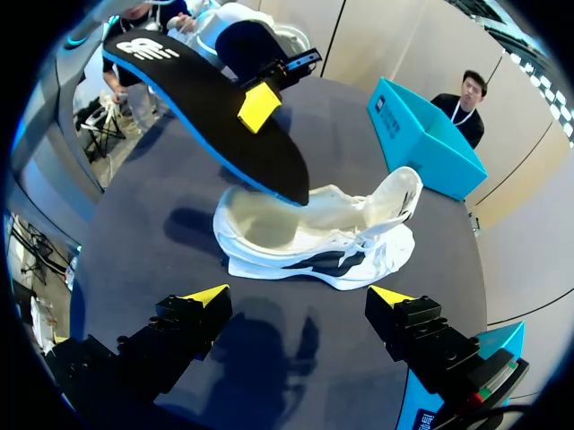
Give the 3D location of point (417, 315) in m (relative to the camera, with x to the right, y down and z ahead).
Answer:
(0.054, 0.044, 0.066)

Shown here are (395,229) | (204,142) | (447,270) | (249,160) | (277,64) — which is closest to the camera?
(204,142)

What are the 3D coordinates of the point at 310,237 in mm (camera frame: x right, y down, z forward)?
(15, 24, 253)

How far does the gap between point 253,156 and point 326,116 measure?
0.442m

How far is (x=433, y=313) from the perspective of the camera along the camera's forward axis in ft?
0.215

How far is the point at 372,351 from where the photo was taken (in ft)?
0.708

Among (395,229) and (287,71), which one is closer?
(287,71)

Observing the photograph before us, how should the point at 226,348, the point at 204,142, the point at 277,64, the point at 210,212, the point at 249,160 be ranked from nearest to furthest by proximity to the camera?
1. the point at 204,142
2. the point at 249,160
3. the point at 277,64
4. the point at 226,348
5. the point at 210,212

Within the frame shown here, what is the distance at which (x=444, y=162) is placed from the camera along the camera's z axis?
13.06 inches

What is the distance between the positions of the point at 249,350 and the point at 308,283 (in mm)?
125

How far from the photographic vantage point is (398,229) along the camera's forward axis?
25.3cm

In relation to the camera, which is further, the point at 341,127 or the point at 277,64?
the point at 341,127

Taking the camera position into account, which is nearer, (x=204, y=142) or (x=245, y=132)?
(x=204, y=142)

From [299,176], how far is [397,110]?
393mm

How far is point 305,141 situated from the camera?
398 mm

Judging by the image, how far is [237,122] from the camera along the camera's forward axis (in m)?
0.117

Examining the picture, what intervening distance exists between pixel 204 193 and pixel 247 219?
0.396ft

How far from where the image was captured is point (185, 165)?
1.016 feet

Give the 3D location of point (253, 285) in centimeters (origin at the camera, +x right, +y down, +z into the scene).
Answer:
(-6.2, 8.7, 23.8)

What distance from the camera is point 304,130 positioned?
0.421 metres

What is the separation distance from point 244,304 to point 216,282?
0.048 meters

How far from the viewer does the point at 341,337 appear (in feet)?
0.731

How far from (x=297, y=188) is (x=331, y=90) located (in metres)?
0.650
